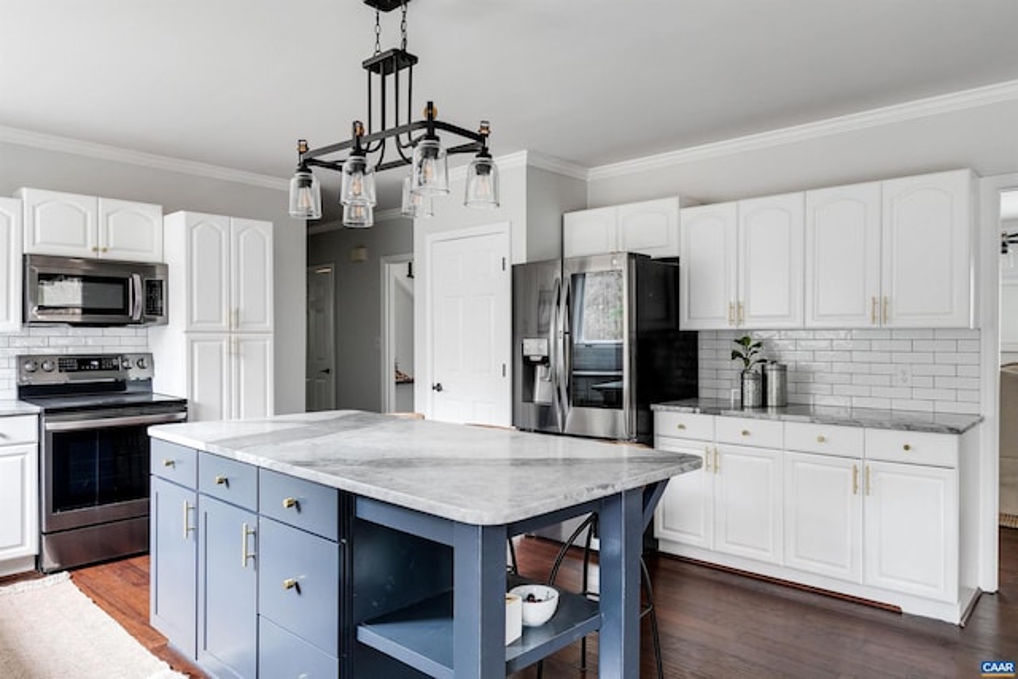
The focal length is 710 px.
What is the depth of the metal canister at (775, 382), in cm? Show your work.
Edge pixels: (775, 361), (776, 408)
Real span ≈ 26.7 cm
Apparent span = sqrt((776 - 775)^2 + (408 - 361)^2) = 47 px
Distance from the camera = focal length * real span / apparent span = 710 * 26.7 / 47 = 403.3 cm
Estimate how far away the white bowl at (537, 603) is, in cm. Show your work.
Edge pixels: (509, 592), (559, 592)
Real span ≈ 13.8 cm
Apparent span = 559 - 509 = 50 px
Distance from the camera = focal length * real span / apparent span = 710 * 13.8 / 50 = 196.0 cm
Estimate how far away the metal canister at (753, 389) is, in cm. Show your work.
Edge pixels: (751, 370), (751, 409)
Real span ≈ 22.3 cm
Apparent span = 409 - 370 = 39 px
Distance from the camera = focal length * real span / apparent span = 710 * 22.3 / 39 = 406.0 cm
